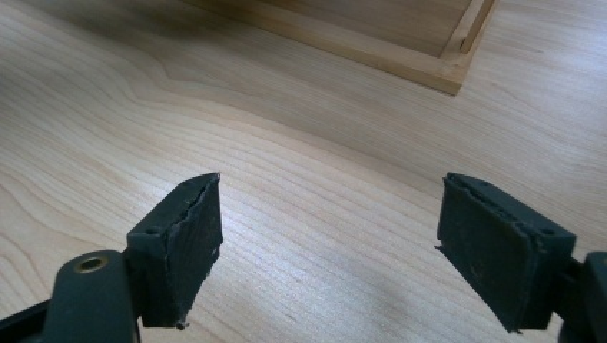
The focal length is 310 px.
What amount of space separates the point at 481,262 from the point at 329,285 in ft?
0.222

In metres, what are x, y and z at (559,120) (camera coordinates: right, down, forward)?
(0.155, -0.031, 0.187)

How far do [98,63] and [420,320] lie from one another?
251mm

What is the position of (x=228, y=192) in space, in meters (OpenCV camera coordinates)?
(-0.038, 0.011, 0.157)

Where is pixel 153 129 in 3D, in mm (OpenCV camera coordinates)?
(-87, -24, 181)

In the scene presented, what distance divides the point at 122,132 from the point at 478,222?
7.26 inches

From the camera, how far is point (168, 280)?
0.065m

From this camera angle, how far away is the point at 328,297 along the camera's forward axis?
0.419 feet

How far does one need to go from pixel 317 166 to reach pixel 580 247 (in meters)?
0.127

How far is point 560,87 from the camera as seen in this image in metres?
0.205

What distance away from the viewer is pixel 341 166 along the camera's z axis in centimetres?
16.6

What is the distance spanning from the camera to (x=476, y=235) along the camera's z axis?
0.079m

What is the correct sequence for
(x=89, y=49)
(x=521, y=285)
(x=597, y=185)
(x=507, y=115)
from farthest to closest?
(x=89, y=49)
(x=507, y=115)
(x=597, y=185)
(x=521, y=285)

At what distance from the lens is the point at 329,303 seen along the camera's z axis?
4.97 inches

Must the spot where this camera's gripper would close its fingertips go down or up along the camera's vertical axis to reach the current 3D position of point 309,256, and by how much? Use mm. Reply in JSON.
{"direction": "down", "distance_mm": 31}

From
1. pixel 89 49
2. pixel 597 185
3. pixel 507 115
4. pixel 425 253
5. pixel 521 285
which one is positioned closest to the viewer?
pixel 521 285

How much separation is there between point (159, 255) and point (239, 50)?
195mm

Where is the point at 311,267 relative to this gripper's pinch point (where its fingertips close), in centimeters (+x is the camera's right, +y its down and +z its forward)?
(-0.5, 3.5, 2.2)

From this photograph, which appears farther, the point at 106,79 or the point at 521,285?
the point at 106,79

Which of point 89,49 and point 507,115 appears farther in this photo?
point 89,49

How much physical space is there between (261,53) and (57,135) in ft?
0.448

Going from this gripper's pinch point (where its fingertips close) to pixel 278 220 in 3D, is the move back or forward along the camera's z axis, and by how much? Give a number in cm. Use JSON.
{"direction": "forward", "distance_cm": 3.5}

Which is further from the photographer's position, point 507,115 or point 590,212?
point 507,115

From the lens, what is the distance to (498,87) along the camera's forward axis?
204 mm

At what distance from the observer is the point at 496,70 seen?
8.45 inches

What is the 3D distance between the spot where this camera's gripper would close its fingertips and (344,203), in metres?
0.044

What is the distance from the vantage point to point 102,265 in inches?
2.44
